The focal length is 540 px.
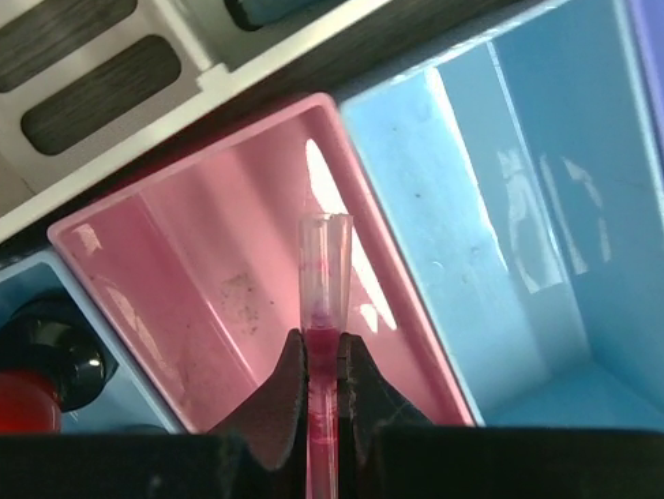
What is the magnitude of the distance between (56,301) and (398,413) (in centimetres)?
14.8

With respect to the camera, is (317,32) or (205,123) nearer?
(317,32)

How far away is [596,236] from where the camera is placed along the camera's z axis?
7.44 inches

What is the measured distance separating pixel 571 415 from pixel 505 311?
5.2cm

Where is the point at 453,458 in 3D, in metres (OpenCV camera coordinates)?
(0.007, 0.013, 0.032)

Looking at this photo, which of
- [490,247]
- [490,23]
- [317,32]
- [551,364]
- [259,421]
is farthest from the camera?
[551,364]

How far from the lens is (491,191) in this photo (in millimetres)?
210

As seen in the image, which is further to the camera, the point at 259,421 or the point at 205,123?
the point at 205,123

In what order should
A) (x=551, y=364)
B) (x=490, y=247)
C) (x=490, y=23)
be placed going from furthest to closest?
(x=551, y=364)
(x=490, y=247)
(x=490, y=23)

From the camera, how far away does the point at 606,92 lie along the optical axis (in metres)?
0.15

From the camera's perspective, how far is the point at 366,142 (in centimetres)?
19.6

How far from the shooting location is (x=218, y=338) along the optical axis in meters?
0.21

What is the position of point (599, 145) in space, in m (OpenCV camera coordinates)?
(0.081, -0.032, 0.162)

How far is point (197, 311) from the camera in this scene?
196 mm

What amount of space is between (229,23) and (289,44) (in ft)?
0.28

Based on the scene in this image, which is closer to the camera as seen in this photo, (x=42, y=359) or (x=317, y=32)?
(x=317, y=32)

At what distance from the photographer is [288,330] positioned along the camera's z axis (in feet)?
0.71

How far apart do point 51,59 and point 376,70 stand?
106 millimetres

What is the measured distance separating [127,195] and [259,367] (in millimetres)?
113

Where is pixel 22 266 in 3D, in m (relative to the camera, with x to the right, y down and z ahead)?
(-0.072, 0.004, 0.126)

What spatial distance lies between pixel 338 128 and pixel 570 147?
0.09 meters

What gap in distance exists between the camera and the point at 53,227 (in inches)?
4.97

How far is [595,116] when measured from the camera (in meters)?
0.16
